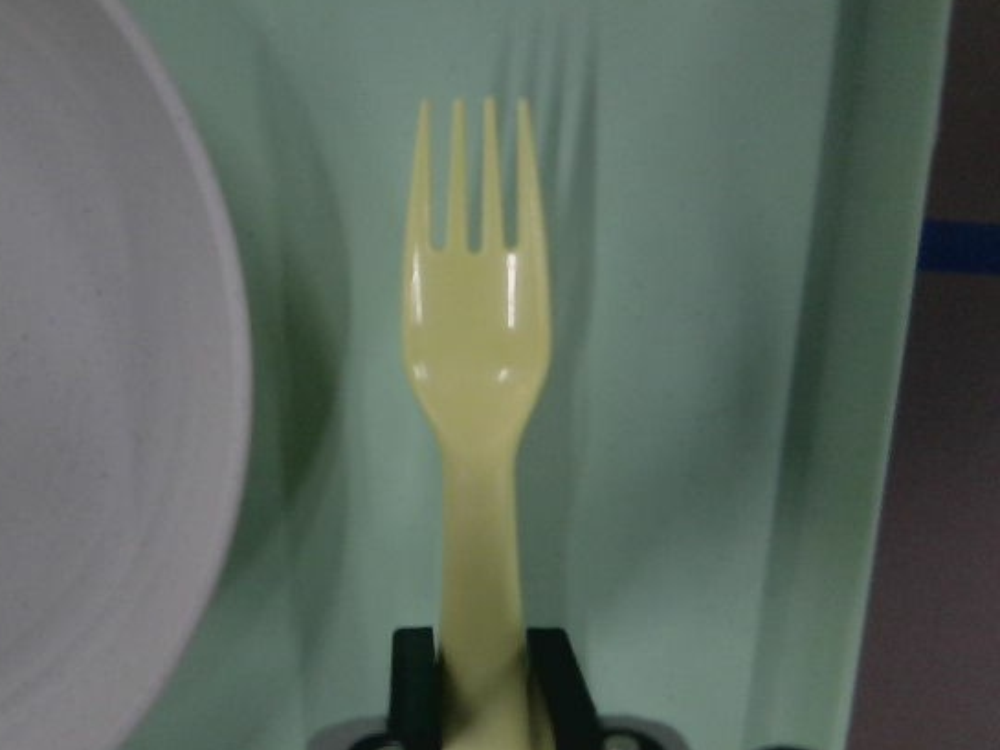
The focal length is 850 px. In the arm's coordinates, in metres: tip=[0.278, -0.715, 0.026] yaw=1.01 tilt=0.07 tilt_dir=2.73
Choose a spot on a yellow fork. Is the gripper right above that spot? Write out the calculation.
Yellow fork: pixel (476, 301)
Where the gripper would land: (480, 683)
Gap right in the image ≈ 0.000 m
Gap up in the image ≈ 0.072 m
Image right, in the arm's axes = (cos(yaw), sin(yaw)) = (cos(1.01), sin(1.01)) = (0.532, 0.847)
Image up, in the arm's axes = (-sin(yaw), cos(yaw)) = (-0.847, 0.532)
Move = gap right × image right + gap up × image up = 0.000 × (0.532, 0.847) + 0.072 × (-0.847, 0.532) = (-0.061, 0.038) m
New position = tip + move = (0.278, -0.715) + (-0.061, 0.038) = (0.217, -0.677) m
Distance to move = √((-0.061)² + 0.038²) = 0.072 m
Lined up (within 0.02 m)? 0.072 ≥ 0.02, so no
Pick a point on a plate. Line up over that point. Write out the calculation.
Plate: pixel (39, 336)
Where the gripper would land: (480, 683)
Gap right in the image ≈ -0.087 m
Gap up in the image ≈ 0.068 m
Image right, in the arm's axes = (cos(yaw), sin(yaw)) = (cos(1.01), sin(1.01)) = (0.532, 0.847)
Image up, in the arm's axes = (-sin(yaw), cos(yaw)) = (-0.847, 0.532)
Move = gap right × image right + gap up × image up = -0.087 × (0.532, 0.847) + 0.068 × (-0.847, 0.532) = (-0.104, -0.038) m
New position = tip + move = (0.278, -0.715) + (-0.104, -0.038) = (0.174, -0.753) m
Distance to move = √((-0.104)² + (-0.038)²) = 0.111 m
Lined up already (within 0.02 m)? 0.111 ≥ 0.02, so no
